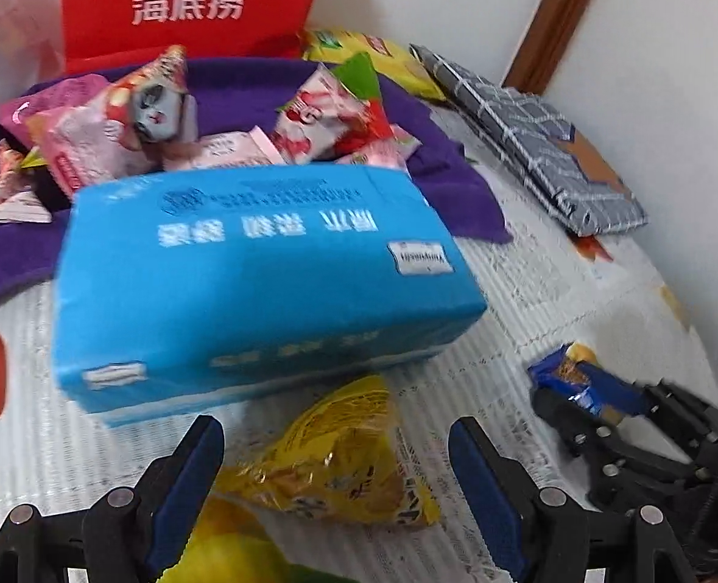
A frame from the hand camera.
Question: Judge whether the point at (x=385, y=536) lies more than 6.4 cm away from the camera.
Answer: Yes

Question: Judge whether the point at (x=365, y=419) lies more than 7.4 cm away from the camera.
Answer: Yes

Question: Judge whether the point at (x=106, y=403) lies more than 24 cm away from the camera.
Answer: No

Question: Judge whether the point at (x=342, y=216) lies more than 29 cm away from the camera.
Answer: No

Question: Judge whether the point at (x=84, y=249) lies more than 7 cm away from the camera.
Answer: Yes

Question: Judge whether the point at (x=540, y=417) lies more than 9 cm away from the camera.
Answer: Yes

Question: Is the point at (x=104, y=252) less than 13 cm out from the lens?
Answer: Yes

